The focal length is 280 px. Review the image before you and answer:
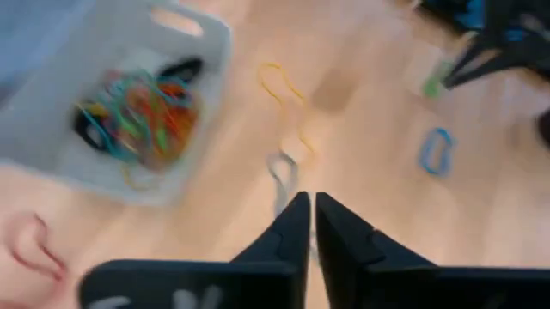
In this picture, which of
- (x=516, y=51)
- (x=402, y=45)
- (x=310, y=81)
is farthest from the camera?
(x=402, y=45)

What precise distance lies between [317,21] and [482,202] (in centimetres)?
34.2

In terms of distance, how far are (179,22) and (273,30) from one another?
139 millimetres

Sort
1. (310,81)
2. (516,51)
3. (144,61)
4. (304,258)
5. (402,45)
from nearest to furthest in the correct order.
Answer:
(304,258), (516,51), (144,61), (310,81), (402,45)

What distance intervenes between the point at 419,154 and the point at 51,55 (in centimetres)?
41.3

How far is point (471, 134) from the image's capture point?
0.399 meters

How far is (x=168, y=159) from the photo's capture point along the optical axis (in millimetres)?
289

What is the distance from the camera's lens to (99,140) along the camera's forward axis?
0.272 metres

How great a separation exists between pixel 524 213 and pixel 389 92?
0.241m

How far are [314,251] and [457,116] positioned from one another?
0.985 ft

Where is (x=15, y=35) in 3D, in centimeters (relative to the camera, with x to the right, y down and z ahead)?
(-29.6, -13.7, 31.1)

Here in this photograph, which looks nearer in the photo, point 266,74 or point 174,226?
point 174,226

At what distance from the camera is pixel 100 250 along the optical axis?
25.4cm

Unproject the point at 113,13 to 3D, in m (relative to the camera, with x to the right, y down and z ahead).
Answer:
(-0.169, -0.149, 0.284)

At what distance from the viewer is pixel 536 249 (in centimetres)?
35.2

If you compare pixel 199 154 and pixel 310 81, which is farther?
pixel 310 81

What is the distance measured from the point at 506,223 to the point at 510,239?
0.067ft

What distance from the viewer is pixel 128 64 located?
0.324 metres

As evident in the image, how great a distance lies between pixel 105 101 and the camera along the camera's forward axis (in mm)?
288

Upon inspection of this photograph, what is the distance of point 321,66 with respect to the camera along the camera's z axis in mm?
388

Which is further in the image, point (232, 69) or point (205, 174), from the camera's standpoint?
point (232, 69)

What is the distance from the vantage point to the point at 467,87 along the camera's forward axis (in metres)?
0.433

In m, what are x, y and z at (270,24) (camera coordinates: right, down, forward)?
(-0.010, -0.190, 0.396)
